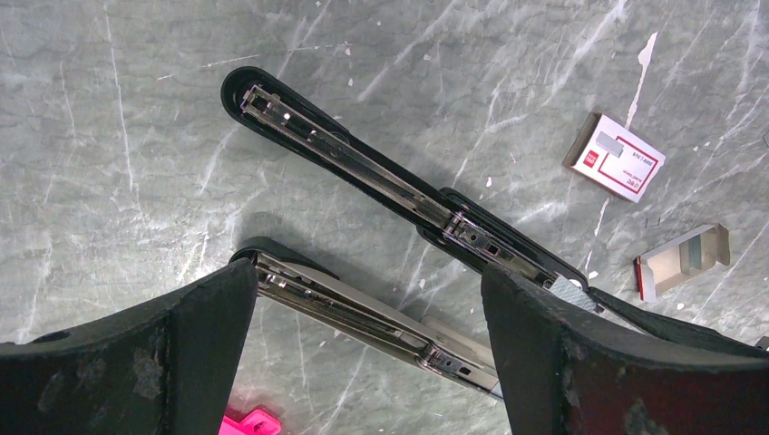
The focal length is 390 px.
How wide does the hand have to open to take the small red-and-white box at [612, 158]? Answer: 3.9 centimeters, roughly.
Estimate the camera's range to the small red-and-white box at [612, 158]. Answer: Depth: 26.5 centimeters.
